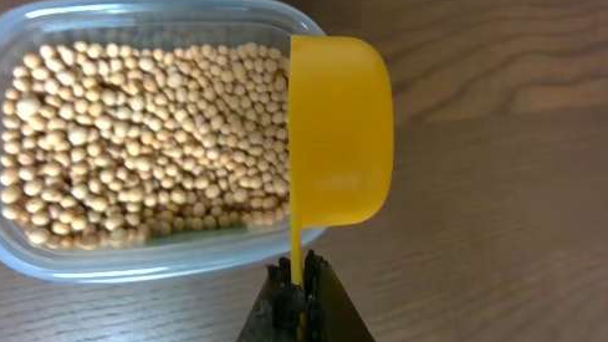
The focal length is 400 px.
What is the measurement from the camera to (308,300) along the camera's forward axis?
0.248ft

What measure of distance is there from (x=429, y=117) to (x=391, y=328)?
0.14 meters

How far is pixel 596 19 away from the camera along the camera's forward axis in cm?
31.9

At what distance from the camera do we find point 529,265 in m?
0.30

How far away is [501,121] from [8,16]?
0.30 meters

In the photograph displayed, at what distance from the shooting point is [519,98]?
301mm

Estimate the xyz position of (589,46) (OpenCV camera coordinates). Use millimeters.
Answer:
(223, -98, 318)

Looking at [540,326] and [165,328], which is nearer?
[165,328]

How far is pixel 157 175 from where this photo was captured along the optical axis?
186 millimetres

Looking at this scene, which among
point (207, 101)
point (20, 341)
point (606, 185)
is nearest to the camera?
point (207, 101)

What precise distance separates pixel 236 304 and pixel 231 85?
0.436ft

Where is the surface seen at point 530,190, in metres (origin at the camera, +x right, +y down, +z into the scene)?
(0.166, 0.014, 0.302)

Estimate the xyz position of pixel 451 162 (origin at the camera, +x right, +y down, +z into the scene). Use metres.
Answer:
(0.103, -0.006, 0.286)

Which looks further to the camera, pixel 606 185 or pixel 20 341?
pixel 606 185

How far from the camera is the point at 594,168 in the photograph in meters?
0.32

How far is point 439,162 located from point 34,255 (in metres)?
0.24

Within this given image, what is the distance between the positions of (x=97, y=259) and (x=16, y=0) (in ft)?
0.54

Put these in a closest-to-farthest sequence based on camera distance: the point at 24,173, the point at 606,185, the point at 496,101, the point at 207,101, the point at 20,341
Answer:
the point at 24,173
the point at 207,101
the point at 20,341
the point at 496,101
the point at 606,185

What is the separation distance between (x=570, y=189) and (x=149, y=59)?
1.013ft

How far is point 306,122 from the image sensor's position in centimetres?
9.5

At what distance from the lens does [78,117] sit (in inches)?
6.87

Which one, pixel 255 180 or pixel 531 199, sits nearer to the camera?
pixel 255 180

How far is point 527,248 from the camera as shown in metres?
0.30
